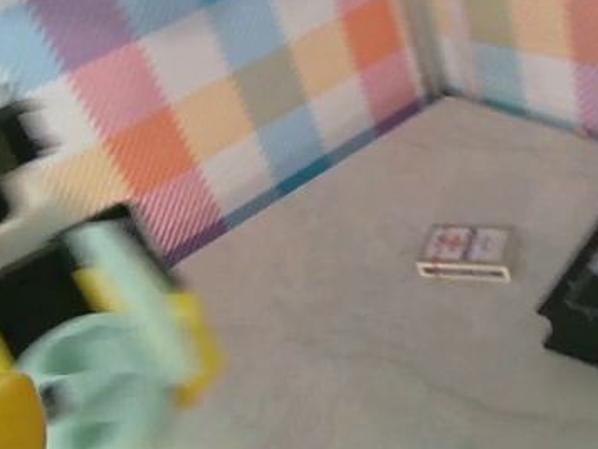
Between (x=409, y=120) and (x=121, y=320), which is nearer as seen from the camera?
(x=121, y=320)

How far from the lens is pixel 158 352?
0.195 meters

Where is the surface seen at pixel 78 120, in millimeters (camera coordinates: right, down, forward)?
(-249, -119, 757)

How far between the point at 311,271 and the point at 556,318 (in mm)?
283

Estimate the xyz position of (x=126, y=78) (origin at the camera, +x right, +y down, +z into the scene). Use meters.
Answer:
(-0.199, -0.170, 0.765)

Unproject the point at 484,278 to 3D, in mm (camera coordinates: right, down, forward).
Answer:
(176, 50, 620)

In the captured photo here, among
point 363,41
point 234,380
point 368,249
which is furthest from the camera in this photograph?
point 363,41

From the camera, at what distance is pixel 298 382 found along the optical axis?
60.3 cm

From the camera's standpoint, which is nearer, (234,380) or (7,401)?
(7,401)

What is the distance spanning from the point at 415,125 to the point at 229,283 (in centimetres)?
34.6

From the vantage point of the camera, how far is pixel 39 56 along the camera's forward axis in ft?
2.334

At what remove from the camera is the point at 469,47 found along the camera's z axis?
0.886m

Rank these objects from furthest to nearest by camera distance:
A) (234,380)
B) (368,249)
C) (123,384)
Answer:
(368,249) → (234,380) → (123,384)

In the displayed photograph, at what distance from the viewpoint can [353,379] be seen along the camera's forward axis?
22.92 inches

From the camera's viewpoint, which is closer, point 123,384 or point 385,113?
point 123,384

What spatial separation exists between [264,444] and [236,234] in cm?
31.8

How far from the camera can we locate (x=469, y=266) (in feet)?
2.024

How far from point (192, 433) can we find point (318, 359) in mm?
126

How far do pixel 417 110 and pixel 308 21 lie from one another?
9.53 inches

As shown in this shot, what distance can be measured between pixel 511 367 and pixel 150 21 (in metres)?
0.537

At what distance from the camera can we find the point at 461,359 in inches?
22.01

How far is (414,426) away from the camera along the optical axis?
0.524m

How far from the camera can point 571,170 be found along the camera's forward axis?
70.5cm
